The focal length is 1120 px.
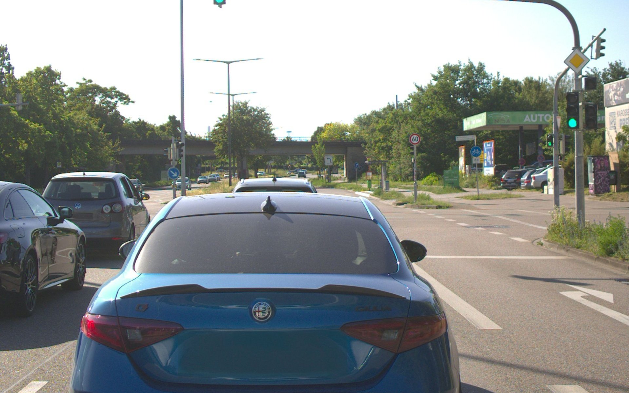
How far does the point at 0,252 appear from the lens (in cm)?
1083

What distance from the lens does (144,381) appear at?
4.72 metres

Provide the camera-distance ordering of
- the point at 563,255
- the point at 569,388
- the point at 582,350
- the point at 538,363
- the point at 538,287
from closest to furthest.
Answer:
the point at 569,388 → the point at 538,363 → the point at 582,350 → the point at 538,287 → the point at 563,255

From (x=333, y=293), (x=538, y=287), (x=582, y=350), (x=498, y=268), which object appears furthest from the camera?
(x=498, y=268)

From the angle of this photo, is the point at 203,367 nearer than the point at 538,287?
Yes

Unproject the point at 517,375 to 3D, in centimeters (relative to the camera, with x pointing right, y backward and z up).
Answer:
(158, -874, -138)

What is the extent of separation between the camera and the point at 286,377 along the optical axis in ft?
15.4

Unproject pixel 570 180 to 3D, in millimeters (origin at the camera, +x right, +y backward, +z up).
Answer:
(13695, -60061, 873)

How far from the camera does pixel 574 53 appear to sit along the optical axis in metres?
24.6

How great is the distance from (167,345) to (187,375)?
0.51 ft

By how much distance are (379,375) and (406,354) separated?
159 mm

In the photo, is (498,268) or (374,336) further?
(498,268)

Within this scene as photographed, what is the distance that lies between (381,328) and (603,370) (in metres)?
4.81

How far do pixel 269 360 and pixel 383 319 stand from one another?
1.67 feet

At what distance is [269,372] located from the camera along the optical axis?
472 cm

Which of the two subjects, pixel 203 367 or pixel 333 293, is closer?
pixel 203 367

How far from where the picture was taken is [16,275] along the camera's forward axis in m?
11.2

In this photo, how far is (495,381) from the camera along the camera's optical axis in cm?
856

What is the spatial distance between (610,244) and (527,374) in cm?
1147

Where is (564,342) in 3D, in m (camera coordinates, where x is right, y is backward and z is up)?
(2.34, -10.55, -1.36)

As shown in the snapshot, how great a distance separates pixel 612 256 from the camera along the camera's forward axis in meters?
19.8

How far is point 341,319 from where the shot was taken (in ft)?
15.4

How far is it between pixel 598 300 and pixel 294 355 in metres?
10.3
